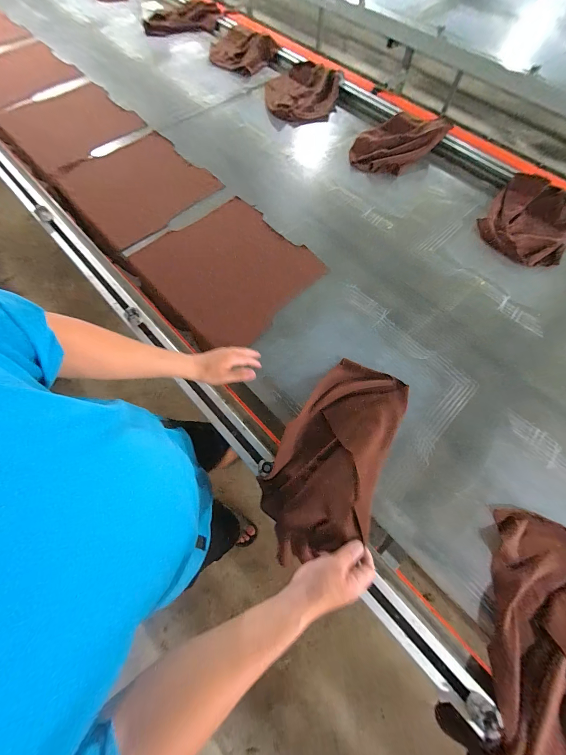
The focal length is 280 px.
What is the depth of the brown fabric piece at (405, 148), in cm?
103.9
